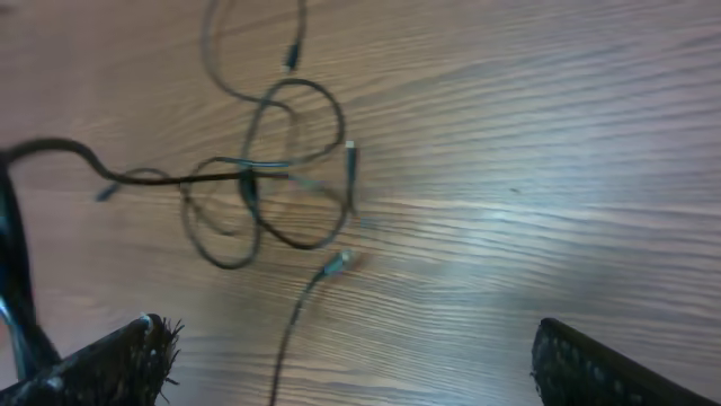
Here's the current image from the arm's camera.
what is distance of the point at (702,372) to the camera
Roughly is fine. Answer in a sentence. The photo places the point at (702,372) at a depth of 24 centimeters.
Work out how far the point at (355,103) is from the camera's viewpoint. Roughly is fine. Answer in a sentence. The point at (355,103) lies at roughly 37 centimeters from the camera.
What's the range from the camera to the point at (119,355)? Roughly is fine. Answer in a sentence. The estimated depth of the point at (119,355) from the camera is 7 centimeters.
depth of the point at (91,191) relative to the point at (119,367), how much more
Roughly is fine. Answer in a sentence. Compared with the point at (119,367), the point at (91,191) is farther from the lens by 50 centimeters.
